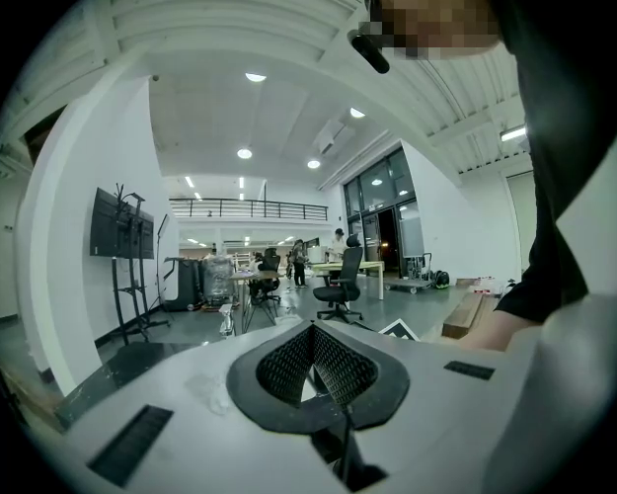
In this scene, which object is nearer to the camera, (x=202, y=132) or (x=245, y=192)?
(x=202, y=132)

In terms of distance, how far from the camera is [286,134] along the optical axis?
461.7 centimetres

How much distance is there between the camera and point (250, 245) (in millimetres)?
7072

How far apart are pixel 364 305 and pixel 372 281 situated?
228.3cm

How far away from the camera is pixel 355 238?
6.426 ft

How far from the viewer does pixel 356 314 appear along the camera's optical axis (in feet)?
6.554

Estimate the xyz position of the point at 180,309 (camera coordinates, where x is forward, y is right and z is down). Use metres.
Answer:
(2.136, -2.376, 1.158)

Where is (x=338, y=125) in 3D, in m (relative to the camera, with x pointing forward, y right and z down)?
(3.772, 0.896, -3.690)

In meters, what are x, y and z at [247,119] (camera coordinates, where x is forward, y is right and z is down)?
(3.710, -1.955, -4.094)

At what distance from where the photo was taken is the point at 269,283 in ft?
9.213

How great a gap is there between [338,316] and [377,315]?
649 mm

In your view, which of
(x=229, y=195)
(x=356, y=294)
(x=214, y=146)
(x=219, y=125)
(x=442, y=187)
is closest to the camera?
(x=356, y=294)

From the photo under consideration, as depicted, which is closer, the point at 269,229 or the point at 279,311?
the point at 279,311

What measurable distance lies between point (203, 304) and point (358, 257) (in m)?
2.917

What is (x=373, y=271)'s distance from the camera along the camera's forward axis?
5235 mm

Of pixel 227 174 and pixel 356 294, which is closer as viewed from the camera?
pixel 356 294

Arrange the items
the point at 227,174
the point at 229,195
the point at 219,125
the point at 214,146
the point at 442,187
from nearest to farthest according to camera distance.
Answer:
the point at 442,187, the point at 219,125, the point at 214,146, the point at 227,174, the point at 229,195

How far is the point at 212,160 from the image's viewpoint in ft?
16.400

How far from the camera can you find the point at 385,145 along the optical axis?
3.982 meters

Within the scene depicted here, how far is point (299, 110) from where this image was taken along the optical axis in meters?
3.656

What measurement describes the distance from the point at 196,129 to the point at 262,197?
12.966ft

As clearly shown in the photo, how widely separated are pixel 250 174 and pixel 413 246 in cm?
664.7

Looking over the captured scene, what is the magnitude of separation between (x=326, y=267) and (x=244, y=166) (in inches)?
221.53
